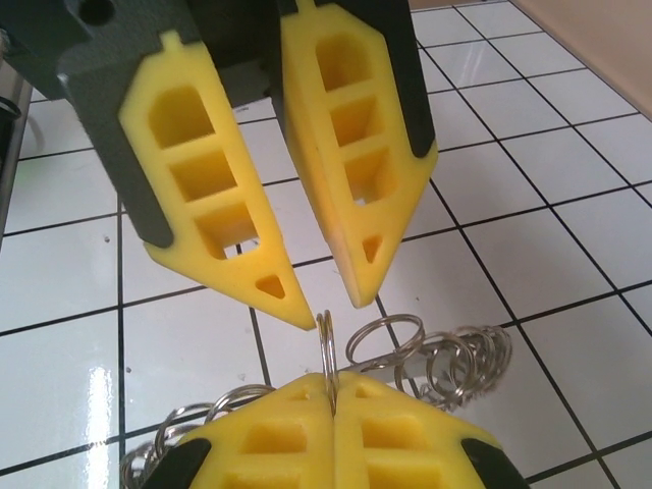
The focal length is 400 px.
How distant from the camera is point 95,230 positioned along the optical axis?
0.359 metres

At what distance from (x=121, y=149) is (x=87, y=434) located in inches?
10.37

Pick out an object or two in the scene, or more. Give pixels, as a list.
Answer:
- small upright split ring (327, 341)

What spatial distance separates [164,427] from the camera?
267 mm

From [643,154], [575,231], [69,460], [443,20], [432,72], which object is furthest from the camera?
[443,20]

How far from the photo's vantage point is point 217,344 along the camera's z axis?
302mm

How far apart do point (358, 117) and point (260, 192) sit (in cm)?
2.8

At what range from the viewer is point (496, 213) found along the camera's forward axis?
386 mm

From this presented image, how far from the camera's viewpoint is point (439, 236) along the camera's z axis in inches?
14.46

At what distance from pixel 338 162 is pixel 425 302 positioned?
0.262 m

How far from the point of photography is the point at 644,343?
0.312 metres

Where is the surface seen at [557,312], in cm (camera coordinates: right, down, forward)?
(19.0, 5.2, 32.6)

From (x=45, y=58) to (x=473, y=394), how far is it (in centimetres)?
29.8

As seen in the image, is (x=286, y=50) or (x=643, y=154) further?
(x=643, y=154)

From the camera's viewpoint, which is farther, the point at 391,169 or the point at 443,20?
the point at 443,20

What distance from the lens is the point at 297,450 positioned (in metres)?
0.071

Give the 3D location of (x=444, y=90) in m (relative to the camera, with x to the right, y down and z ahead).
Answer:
(0.148, -0.198, 0.499)

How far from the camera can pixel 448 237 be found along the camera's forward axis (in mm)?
367
